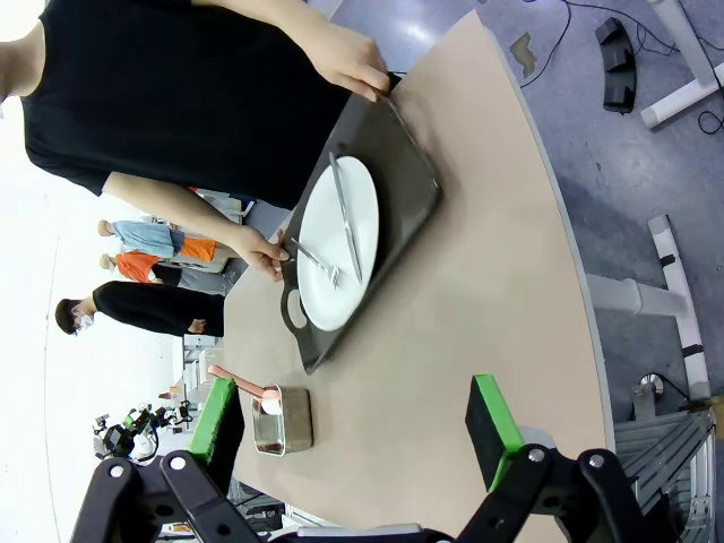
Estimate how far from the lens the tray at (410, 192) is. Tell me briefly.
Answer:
Estimated at 45.6 centimetres.
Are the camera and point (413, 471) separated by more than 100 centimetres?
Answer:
Nope.
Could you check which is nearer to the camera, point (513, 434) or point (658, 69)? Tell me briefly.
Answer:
Going with point (513, 434).
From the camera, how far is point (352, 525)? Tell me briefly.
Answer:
The camera is 52.8 centimetres from point (352, 525).
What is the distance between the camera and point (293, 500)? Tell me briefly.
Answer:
Roughly 71.1 centimetres.
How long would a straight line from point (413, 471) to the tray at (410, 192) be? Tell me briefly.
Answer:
~31.8 centimetres
